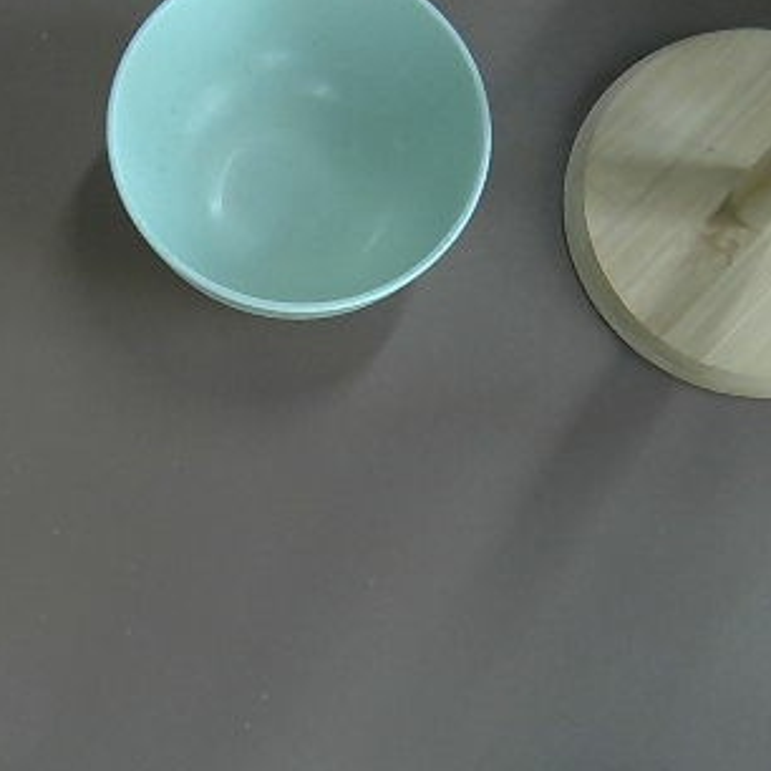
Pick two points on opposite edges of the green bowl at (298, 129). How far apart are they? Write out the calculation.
Physical span ≈ 13.2 cm
Edges: (165, 0), (429, 264)
Apparent span = √((429 − 165)² + (264 − 0)²) = 373 px
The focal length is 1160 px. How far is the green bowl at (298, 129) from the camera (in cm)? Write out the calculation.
Distance = focal length × physical span / apparent span = 1160 × 13.2 / 373 = 41.1 cm
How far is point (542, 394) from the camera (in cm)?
45.1
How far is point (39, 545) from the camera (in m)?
0.44
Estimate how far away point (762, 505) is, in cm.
44.5
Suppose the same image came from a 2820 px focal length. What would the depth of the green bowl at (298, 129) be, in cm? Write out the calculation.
Distance = focal length × physical span / apparent span = 2820 × 13.2 / 373 = 99.8 cm
